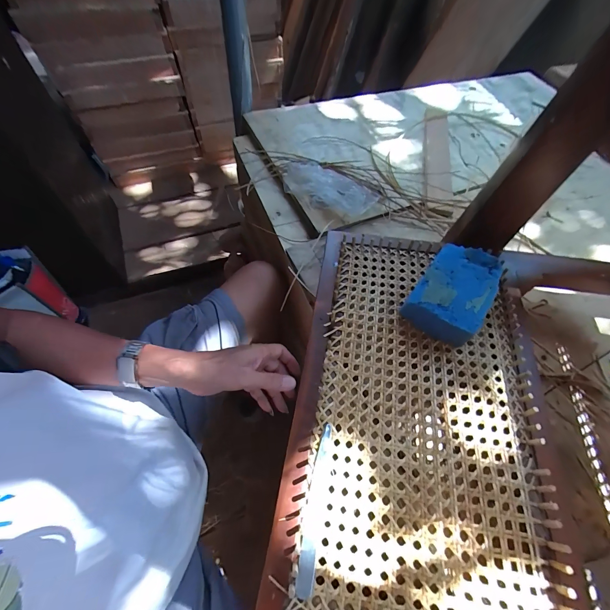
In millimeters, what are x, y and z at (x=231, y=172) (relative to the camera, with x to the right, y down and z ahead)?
(-355, -637, 1408)

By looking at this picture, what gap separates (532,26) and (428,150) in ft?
4.496

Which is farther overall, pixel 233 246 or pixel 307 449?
pixel 233 246

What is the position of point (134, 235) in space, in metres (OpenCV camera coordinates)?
(-0.705, -0.287, 1.211)

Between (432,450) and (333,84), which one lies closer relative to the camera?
(432,450)

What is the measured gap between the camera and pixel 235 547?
28.28 inches

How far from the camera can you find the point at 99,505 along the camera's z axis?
25.1cm

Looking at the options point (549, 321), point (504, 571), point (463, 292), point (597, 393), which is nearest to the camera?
point (504, 571)

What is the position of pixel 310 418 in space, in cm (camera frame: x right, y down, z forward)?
(0.7, 13.6, 35.2)

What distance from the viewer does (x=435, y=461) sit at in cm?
32.4

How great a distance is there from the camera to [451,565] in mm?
279

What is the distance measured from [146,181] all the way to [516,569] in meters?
1.631

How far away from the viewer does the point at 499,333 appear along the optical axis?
1.321ft

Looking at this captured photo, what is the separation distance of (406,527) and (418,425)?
0.101 meters

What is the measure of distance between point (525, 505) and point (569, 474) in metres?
0.140

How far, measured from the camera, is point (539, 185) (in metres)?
0.384

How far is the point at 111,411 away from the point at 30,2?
44.92 inches

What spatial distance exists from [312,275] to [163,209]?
1044 millimetres

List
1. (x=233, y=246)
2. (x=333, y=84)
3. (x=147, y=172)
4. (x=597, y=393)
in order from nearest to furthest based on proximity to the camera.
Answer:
(x=597, y=393) < (x=233, y=246) < (x=147, y=172) < (x=333, y=84)

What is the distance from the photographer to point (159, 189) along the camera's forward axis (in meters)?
1.377

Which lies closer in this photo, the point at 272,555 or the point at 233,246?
the point at 272,555

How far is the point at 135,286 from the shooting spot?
3.582ft

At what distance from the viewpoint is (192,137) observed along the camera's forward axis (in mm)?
1275
